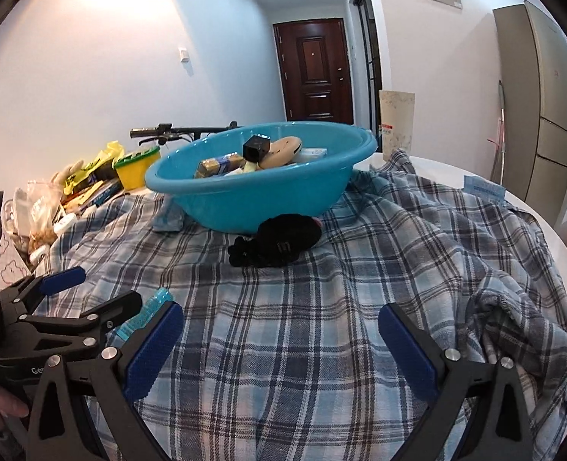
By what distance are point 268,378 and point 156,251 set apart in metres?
0.23

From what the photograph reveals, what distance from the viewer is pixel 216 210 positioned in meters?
0.25

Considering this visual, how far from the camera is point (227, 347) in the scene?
0.541 feet

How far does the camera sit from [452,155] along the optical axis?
1.32 meters

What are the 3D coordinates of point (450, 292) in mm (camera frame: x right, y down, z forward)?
(136, 49, 148)

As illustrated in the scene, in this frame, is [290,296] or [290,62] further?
[290,62]

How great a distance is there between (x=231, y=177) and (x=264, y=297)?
11.3 centimetres

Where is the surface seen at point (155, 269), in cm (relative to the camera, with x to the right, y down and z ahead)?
(-15.7, 4.6, 25.2)

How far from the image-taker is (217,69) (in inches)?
58.08

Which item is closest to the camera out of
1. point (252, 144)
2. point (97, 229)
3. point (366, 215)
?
point (366, 215)

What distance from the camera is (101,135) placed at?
662 millimetres

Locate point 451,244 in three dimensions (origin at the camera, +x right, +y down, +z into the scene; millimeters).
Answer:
(165, 12, 185)

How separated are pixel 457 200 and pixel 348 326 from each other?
27.5 centimetres

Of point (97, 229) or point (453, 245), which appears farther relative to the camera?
point (97, 229)

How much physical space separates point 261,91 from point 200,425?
3.07 m

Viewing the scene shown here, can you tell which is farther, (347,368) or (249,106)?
(249,106)

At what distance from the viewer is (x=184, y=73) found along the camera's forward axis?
1.11 meters

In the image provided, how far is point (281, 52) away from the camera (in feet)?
10.35

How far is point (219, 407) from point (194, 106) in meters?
1.57

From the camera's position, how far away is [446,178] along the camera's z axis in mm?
389

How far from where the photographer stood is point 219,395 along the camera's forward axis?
0.426 feet

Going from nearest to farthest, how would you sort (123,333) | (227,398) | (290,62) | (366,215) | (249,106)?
1. (227,398)
2. (123,333)
3. (366,215)
4. (249,106)
5. (290,62)

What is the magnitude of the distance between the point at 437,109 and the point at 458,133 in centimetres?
24.4
